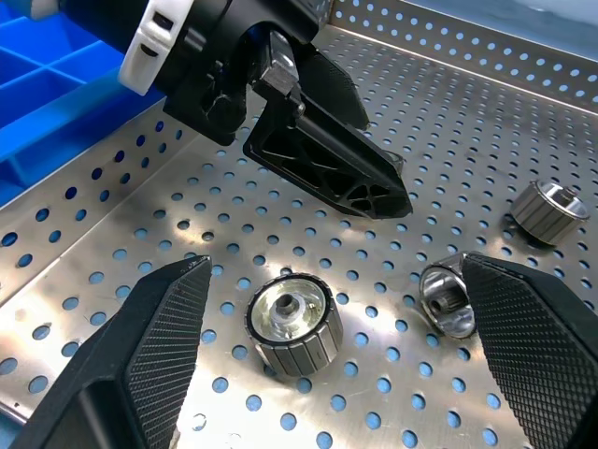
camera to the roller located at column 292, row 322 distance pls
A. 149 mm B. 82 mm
A. 149 mm
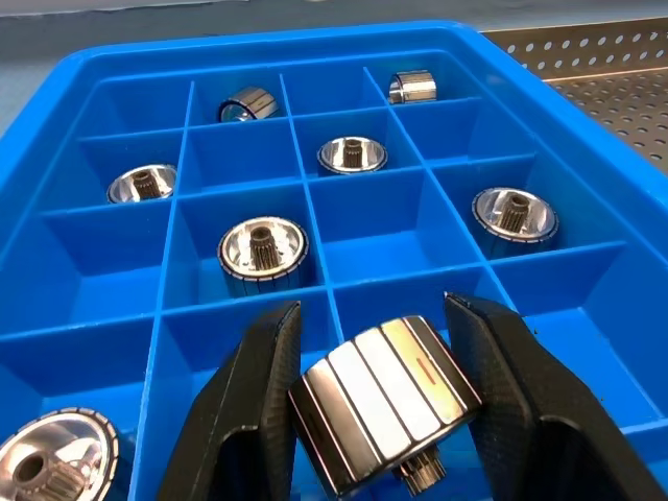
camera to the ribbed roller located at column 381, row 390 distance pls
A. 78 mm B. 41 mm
A. 78 mm
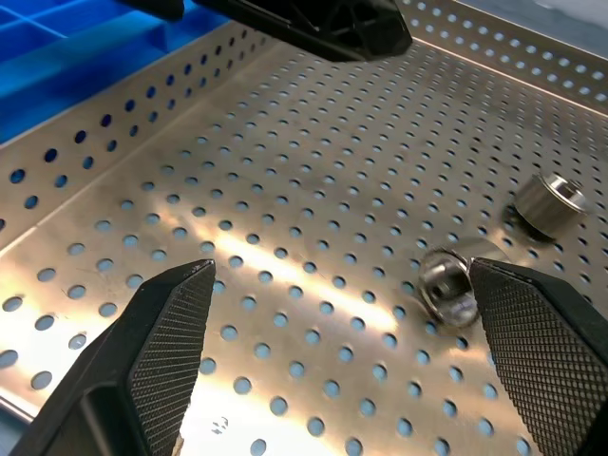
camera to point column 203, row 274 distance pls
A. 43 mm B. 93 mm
B. 93 mm
